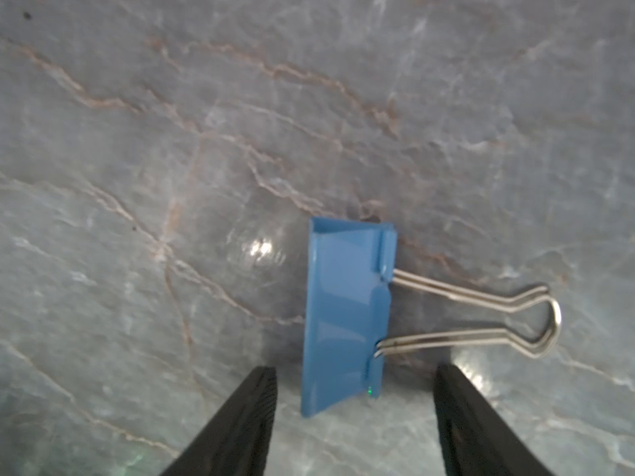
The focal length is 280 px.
What translation, sideways and vertical only, points the jaws at the blue clip at (345, 312)?
=> left: 0.1 cm, then up: 2.8 cm
